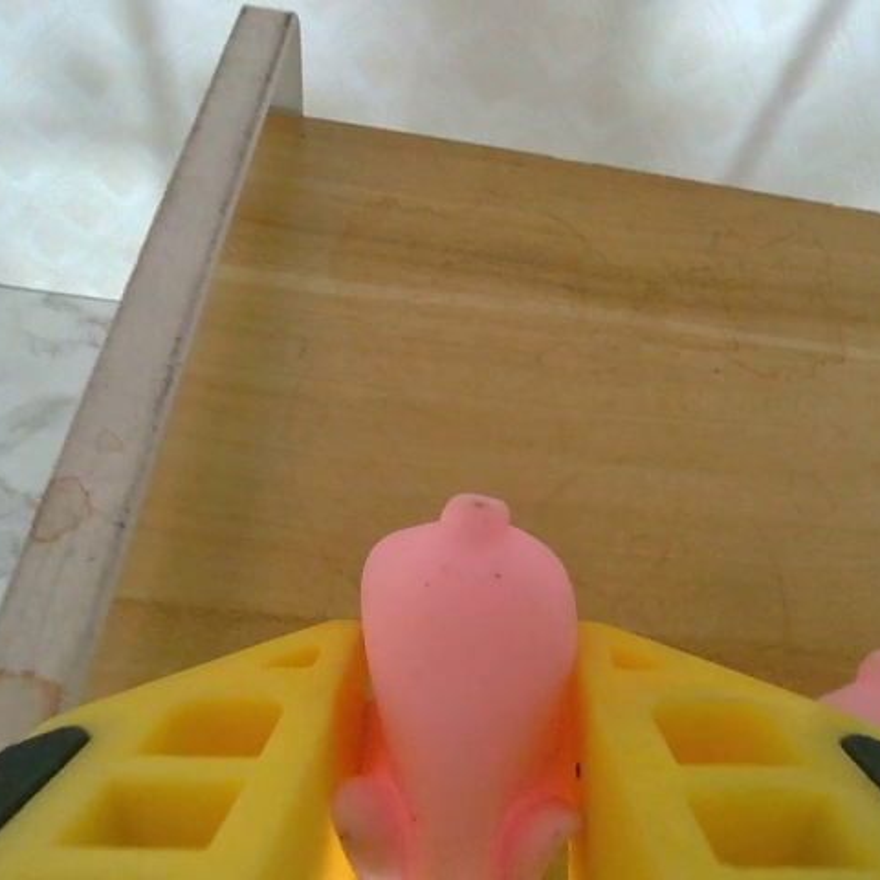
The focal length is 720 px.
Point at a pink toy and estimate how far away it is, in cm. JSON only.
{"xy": [464, 633], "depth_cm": 8.1}
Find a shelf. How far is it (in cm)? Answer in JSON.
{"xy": [644, 404], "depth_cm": 14.5}
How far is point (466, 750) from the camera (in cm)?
7.6
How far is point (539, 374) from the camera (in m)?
0.14
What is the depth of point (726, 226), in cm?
18.0
